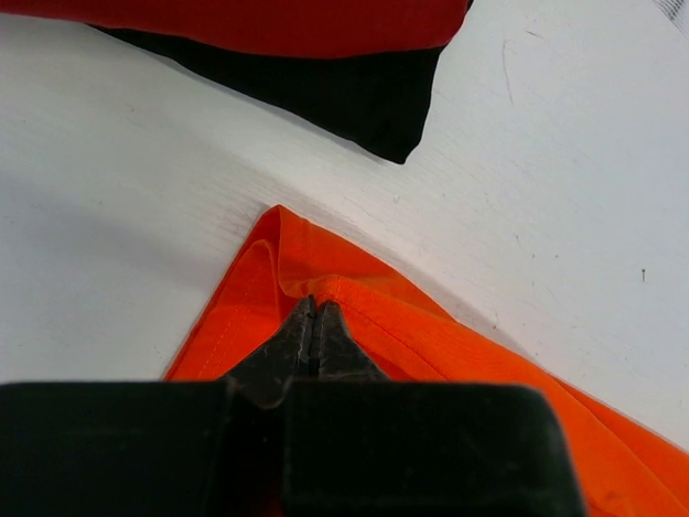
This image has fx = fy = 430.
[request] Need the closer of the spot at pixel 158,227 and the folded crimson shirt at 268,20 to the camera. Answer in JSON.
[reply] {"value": "folded crimson shirt at 268,20"}
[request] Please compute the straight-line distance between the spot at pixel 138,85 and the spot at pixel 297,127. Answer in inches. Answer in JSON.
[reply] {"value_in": 3.1}
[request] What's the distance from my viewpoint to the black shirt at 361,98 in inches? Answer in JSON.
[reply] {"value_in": 8.3}
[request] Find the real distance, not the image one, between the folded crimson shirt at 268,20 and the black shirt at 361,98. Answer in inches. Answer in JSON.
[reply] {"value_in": 2.4}
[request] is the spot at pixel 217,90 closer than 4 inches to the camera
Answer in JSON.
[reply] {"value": false}
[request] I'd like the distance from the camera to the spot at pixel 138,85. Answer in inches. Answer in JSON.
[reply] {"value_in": 7.9}
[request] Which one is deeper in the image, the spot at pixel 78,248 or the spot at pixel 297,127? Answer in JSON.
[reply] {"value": "spot at pixel 297,127"}
